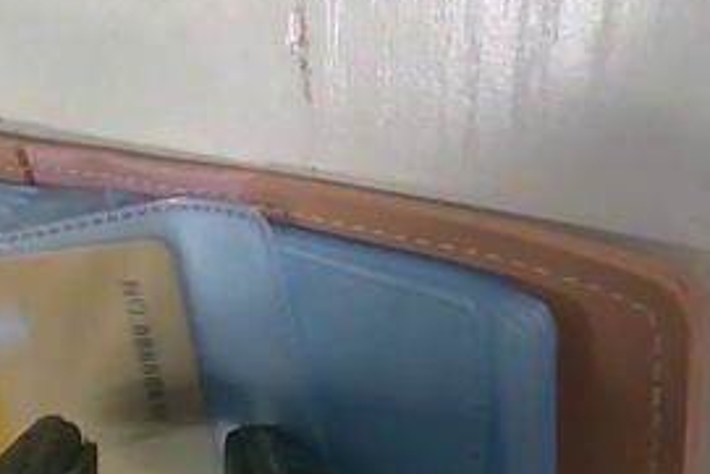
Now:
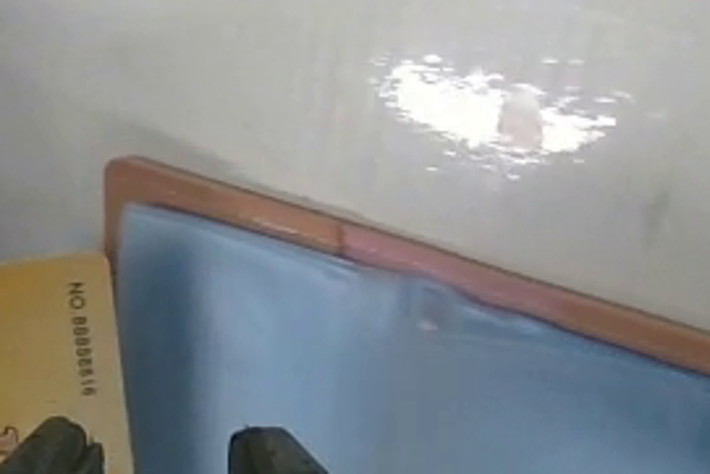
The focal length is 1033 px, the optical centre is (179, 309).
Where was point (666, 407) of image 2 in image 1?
[356, 302]
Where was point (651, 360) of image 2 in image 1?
[328, 245]
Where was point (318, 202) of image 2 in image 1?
[5, 123]
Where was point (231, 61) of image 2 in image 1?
out of view
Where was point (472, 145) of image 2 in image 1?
[100, 16]
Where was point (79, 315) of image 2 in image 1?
moved
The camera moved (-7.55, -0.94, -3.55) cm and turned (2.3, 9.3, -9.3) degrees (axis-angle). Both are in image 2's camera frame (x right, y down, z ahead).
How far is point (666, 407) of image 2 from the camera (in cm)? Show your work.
Match in image 1: (356, 302)
Lens distortion: small
With the camera's turn undone = (356, 302) rotated by (-2.3, -9.3, 9.3) degrees = (183, 358)
Disparity in x = 183 - 666 = -483 px
Pixels from centre = 183 - 179 = 4 px
Depth = (focal length × move right - pixels from centre × move ahead) / disparity = (1033 × (-7.55) - 4 × (-3.55)) / (-483) = (-7799.15 - (-14.2)) / (-483) = -7784.95 / (-483) = 16.1 cm
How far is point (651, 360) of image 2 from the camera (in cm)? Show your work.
Match in image 1: (328, 245)
Lens distortion: small
With the camera's turn undone = (328, 245) rotated by (-2.3, -9.3, 9.3) degrees = (165, 298)
Disparity in x = 165 - 651 = -486 px
Pixels from centre = 165 - 179 = -14 px
Depth = (focal length × move right - pixels from centre × move ahead) / disparity = (1033 × (-7.55) - (-14) × (-3.55)) / (-486) = (-7799.15 - 49.7) / (-486) = -7848.85 / (-486) = 16.1 cm
